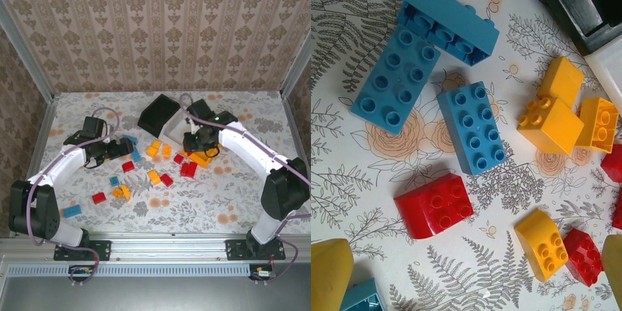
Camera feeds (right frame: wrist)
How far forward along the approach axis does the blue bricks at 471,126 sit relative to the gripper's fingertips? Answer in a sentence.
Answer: The remaining forward travel before the fingers are even with the blue bricks at 471,126 is 9.9 centimeters.
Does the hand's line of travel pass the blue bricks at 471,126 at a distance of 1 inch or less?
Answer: yes
